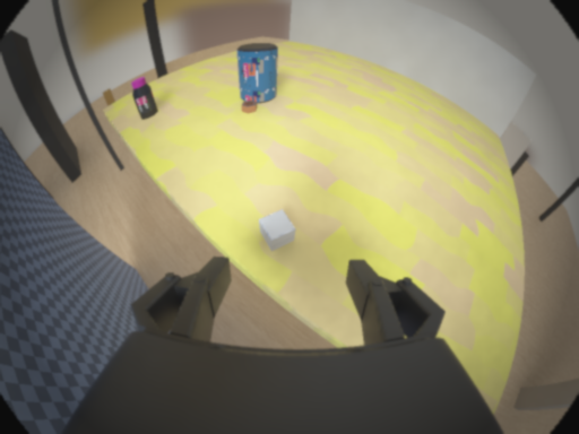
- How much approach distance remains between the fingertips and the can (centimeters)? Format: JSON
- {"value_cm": 25.7}
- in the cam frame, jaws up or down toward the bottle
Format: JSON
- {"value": "up"}
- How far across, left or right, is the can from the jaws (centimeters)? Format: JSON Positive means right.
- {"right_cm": -5.5}
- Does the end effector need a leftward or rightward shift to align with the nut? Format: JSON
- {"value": "left"}
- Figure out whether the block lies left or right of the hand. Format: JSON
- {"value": "left"}
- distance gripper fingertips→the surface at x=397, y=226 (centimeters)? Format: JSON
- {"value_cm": 16.8}
